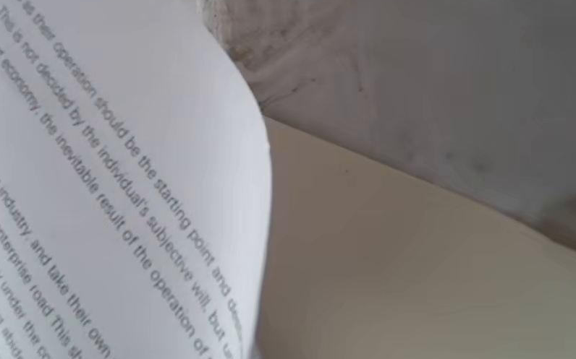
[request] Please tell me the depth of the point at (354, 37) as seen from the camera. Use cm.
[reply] About 16.1 centimetres
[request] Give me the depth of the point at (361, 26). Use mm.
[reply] About 158 millimetres
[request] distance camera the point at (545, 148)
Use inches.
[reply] About 4.6 inches
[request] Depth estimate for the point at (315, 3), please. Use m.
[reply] About 0.175 metres
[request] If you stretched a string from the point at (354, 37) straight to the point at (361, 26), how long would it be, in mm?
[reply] About 4 millimetres
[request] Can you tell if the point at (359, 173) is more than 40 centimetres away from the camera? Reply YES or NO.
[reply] NO
